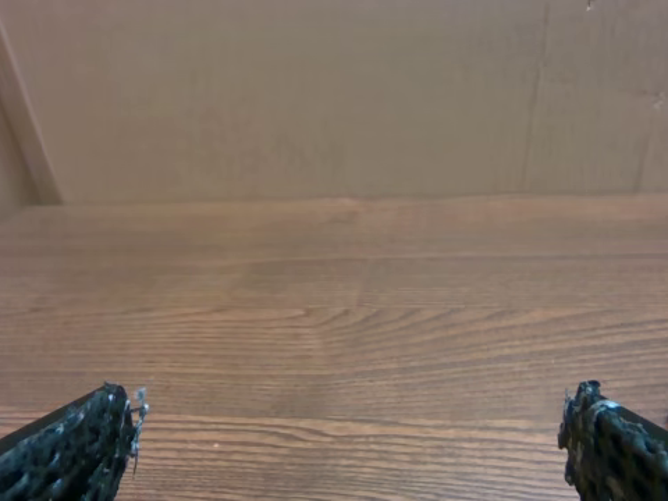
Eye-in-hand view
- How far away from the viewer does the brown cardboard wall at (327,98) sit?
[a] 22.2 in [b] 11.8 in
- a
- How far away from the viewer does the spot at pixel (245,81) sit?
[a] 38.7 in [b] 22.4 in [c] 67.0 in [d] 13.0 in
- b
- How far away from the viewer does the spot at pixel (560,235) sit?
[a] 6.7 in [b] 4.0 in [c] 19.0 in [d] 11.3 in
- c
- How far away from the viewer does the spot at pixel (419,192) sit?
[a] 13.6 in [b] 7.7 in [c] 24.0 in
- c
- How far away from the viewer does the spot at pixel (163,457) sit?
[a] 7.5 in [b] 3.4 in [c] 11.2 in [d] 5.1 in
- c
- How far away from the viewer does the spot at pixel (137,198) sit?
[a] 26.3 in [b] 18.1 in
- a
